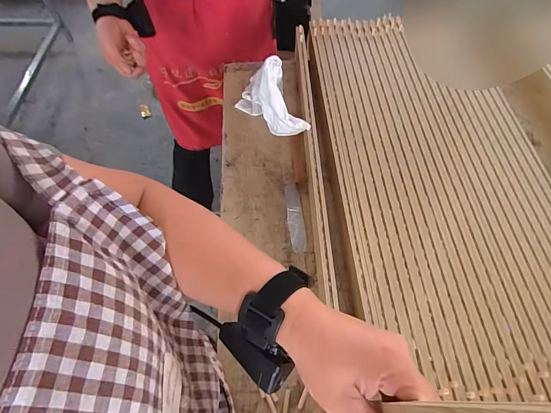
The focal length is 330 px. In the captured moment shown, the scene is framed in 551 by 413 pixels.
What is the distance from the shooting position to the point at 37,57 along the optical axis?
1.940 metres

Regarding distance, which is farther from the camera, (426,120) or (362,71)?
(362,71)

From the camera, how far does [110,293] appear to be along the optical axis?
211mm

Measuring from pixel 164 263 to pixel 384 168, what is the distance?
39.1cm

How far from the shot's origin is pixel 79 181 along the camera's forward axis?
221 millimetres

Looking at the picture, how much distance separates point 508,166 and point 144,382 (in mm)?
574

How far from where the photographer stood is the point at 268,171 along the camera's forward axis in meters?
0.605

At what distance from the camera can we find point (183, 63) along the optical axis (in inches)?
34.39

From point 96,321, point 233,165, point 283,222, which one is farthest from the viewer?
point 233,165

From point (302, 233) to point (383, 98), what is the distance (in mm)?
302

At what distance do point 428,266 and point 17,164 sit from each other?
1.474ft

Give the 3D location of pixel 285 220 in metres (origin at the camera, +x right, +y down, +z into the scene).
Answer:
(0.019, 0.024, 0.550)

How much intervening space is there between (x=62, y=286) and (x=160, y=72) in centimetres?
82.7

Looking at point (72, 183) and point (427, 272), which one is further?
point (427, 272)

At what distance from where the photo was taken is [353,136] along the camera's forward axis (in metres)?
0.568

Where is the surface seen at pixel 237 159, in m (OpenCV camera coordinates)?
(-0.069, -0.087, 0.618)

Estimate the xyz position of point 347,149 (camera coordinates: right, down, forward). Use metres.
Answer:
(0.124, -0.097, 0.554)

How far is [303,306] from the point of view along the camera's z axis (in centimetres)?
25.1

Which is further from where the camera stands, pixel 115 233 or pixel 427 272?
pixel 427 272

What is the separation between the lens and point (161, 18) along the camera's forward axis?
79.5cm

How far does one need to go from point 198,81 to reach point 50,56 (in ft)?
4.959

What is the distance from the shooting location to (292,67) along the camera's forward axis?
72.9 cm

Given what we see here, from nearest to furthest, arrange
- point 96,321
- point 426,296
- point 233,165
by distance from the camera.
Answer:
1. point 96,321
2. point 426,296
3. point 233,165
